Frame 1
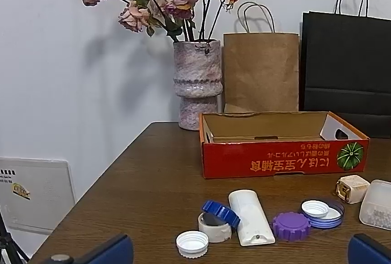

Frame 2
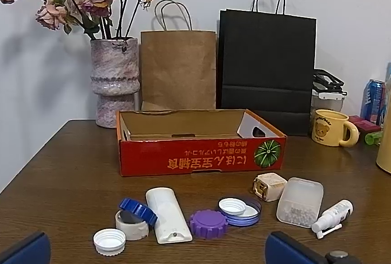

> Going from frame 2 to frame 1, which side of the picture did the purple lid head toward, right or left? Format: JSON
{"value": "right"}
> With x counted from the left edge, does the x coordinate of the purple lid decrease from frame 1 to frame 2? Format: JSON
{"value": "yes"}
